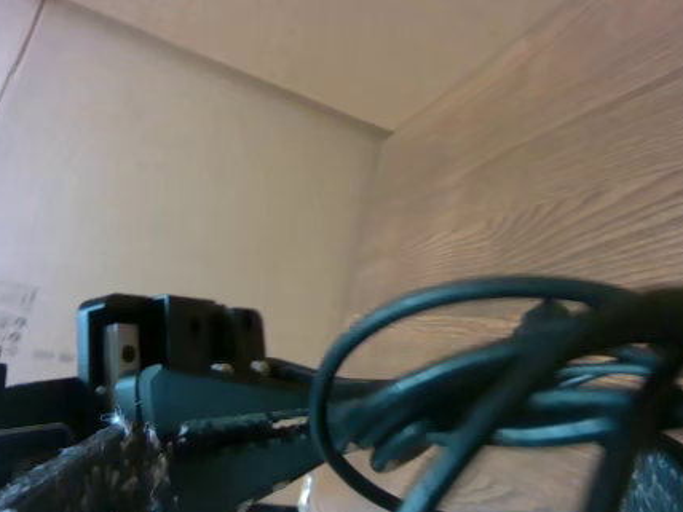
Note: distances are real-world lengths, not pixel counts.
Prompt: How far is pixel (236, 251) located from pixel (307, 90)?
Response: I get 13.1 inches.

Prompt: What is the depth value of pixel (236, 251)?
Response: Depth: 39.8 inches.

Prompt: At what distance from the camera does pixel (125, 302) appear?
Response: I'd say 7.1 inches.

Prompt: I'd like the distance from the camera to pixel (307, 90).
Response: Pixel (307, 90) sits about 39.1 inches away.

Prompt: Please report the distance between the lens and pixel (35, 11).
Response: Maybe 38.7 inches.

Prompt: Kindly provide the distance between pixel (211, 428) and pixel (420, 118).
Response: Looks like 33.4 inches.

